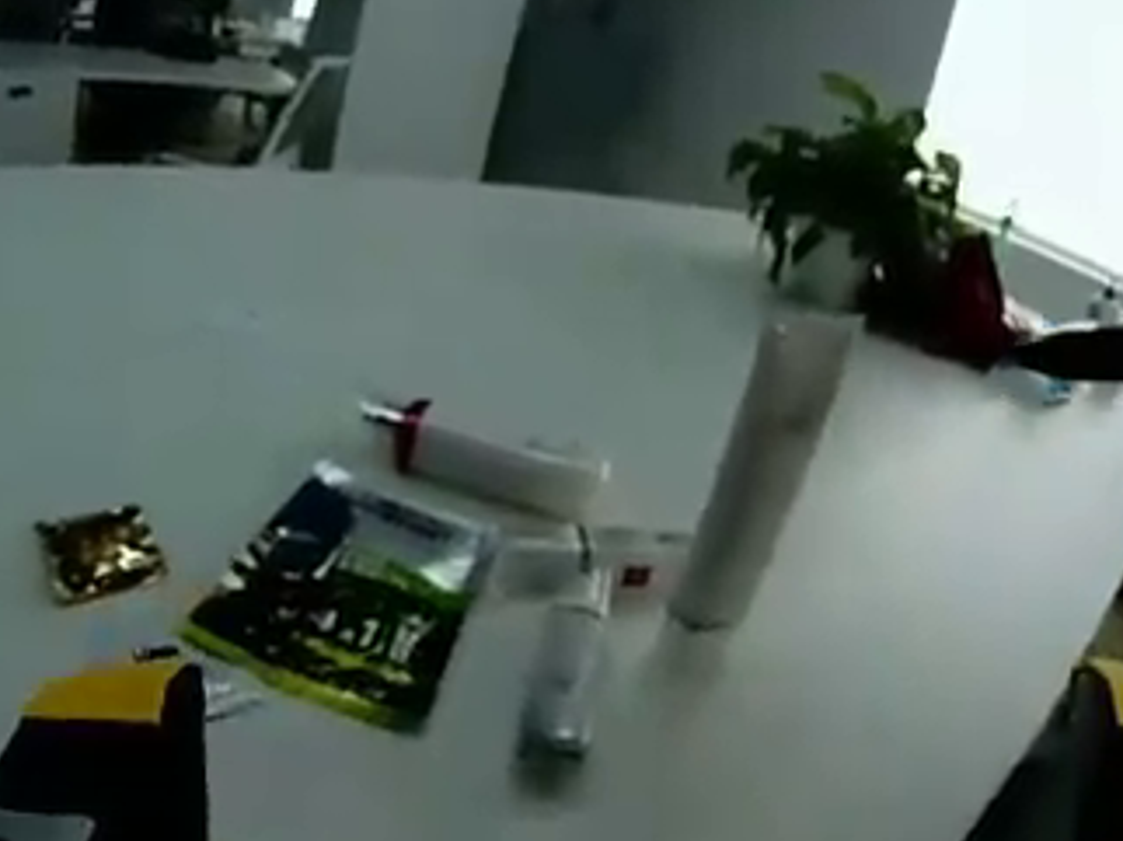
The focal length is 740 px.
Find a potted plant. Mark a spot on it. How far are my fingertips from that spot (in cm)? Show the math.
Where the fingertips would meet: pixel (625, 625), depth: about 12.4 cm
Potted plant: pixel (852, 204), depth: about 104.9 cm
Ahead = object depth - fingertip depth = 104.9 - 12.4 = 92.5 cm
Right of the fingertips: about 31.7 cm
Down from the fingertips: about -25.1 cm
Total distance = sqrt(ahead^2 + right^2 + down^2) = sqrt(92.5^2 + 31.7^2 + (-25.1)^2) = 101.0 cm
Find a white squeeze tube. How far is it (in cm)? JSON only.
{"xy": [800, 368], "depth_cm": 29.0}
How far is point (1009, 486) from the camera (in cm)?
66.2
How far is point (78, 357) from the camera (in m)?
0.42
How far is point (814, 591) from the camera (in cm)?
43.3
